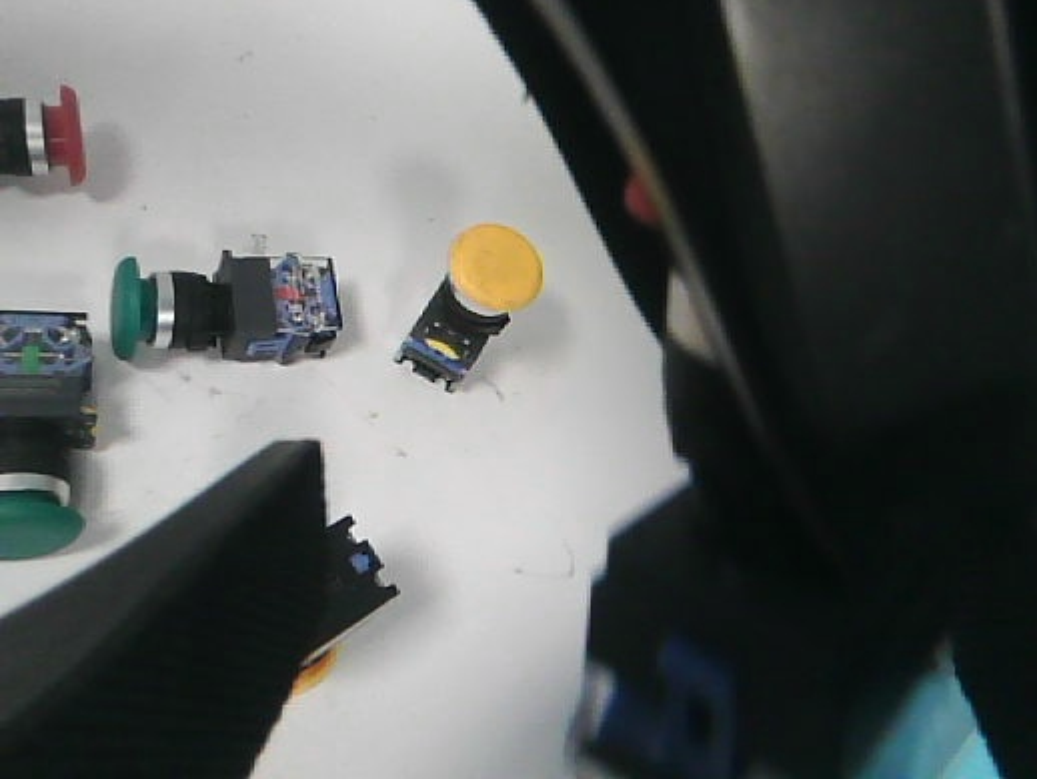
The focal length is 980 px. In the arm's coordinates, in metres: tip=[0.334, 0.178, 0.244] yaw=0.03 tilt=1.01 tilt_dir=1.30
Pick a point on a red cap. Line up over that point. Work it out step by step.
Red cap: at (65, 139)
Going straight down, the gripper lands at: (653, 543)
Offset right in the picture ~ -0.127 m
Offset up in the picture ~ 0.217 m
Picture right, in the arm's axes = (cos(yaw), sin(yaw)) = (cos(0.03), sin(0.03)) = (1.000, 0.030)
Picture up, in the arm's axes = (-sin(yaw), cos(yaw)) = (-0.030, 1.000)
Move = offset right * picture right + offset up * picture up = -0.127 * (1.000, 0.030) + 0.217 * (-0.030, 1.000) = (-0.134, 0.213) m
New position = tip + move = (0.334, 0.178) + (-0.134, 0.213) = (0.200, 0.391) m
Distance to move = sqrt((-0.134)**2 + 0.213**2) = 0.252 m
Already lined up (within 0.02 m)? 0.252 >= 0.02, so no
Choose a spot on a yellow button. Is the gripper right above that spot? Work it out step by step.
Yellow button: at (495, 263)
Going straight down, the gripper lands at: (653, 543)
Offset right in the picture ~ 0.030 m (measured parallel to the ground, though from here the point appears left of the landing spot)
Offset up in the picture ~ 0.173 m
Picture right, in the arm's axes = (cos(yaw), sin(yaw)) = (cos(0.03), sin(0.03)) = (1.000, 0.030)
Picture up, in the arm's axes = (-sin(yaw), cos(yaw)) = (-0.030, 1.000)
Move = offset right * picture right + offset up * picture up = 0.030 * (1.000, 0.030) + 0.173 * (-0.030, 1.000) = (0.025, 0.174) m
New position = tip + move = (0.334, 0.178) + (0.025, 0.174) = (0.359, 0.352) m
Distance to move = sqrt(0.025**2 + 0.174**2) = 0.176 m
Lined up (within 0.02 m)? 0.176 >= 0.02, so no
